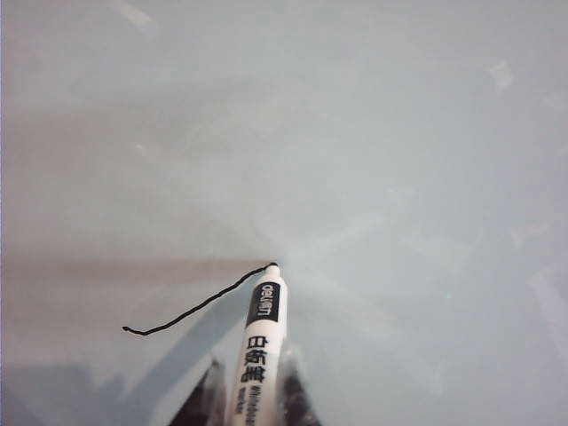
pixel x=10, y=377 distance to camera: 0.27 meters
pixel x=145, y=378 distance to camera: 0.24 meters
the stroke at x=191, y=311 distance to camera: 0.22 meters
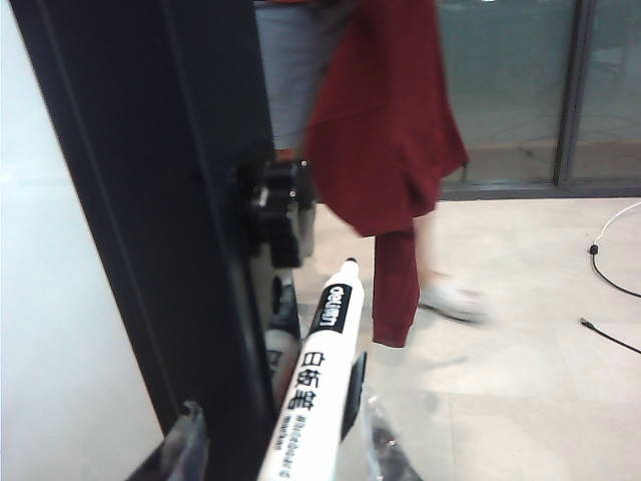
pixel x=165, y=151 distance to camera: 0.07 meters
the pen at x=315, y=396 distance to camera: 0.10 meters
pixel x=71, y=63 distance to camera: 0.07 meters
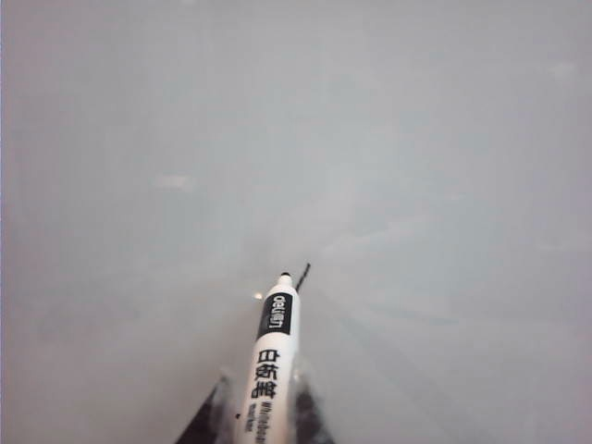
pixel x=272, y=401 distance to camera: 0.09 meters
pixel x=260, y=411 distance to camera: 0.09 meters
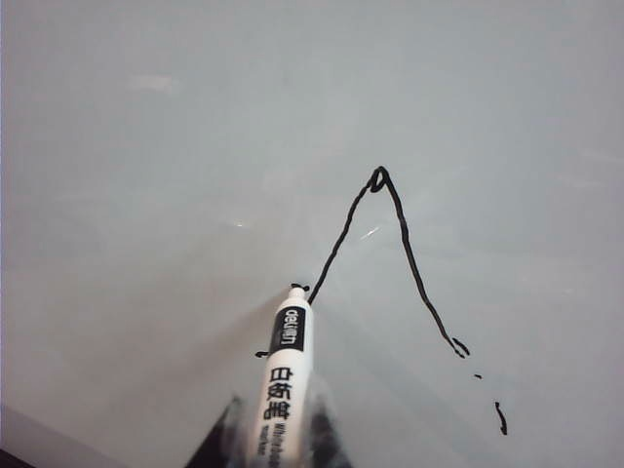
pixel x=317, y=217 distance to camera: 0.17 meters
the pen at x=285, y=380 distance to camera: 0.11 meters
